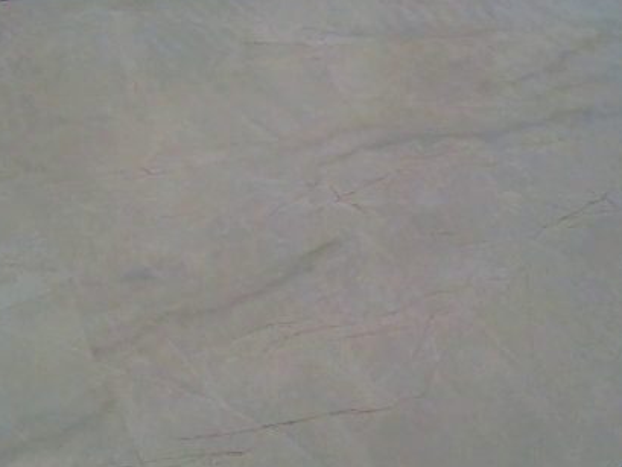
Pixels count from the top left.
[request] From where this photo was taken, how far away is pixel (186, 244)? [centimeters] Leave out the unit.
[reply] 23.0
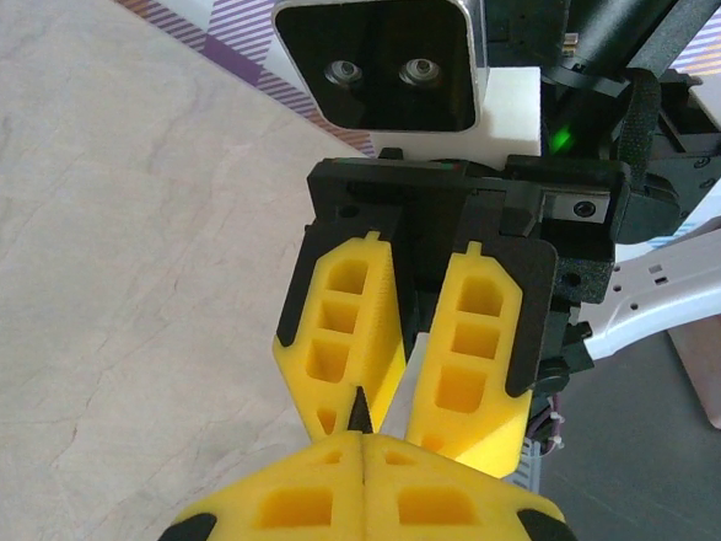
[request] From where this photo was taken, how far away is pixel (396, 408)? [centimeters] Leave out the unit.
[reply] 43.6
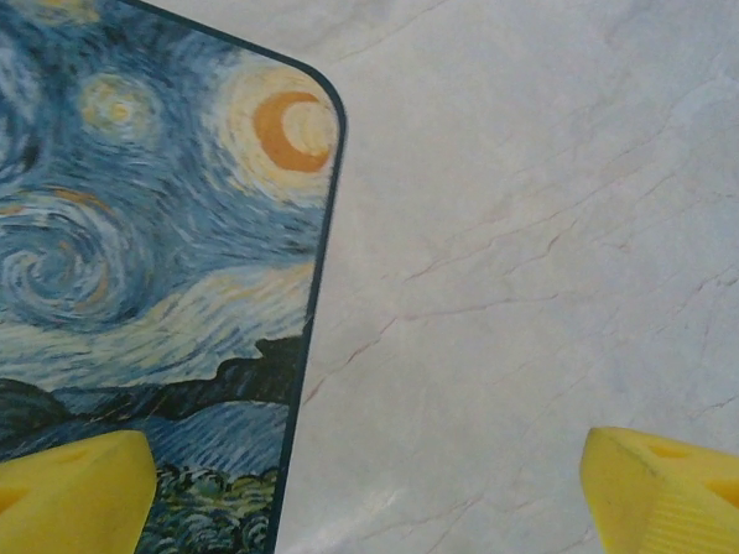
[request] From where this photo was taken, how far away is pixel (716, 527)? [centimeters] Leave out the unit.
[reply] 6.1
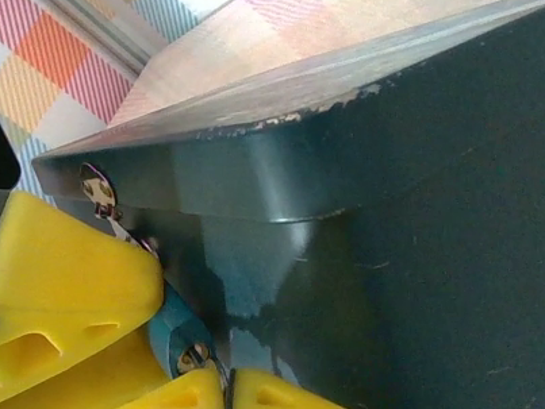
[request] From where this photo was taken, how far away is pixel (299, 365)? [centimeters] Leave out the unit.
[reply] 9.7
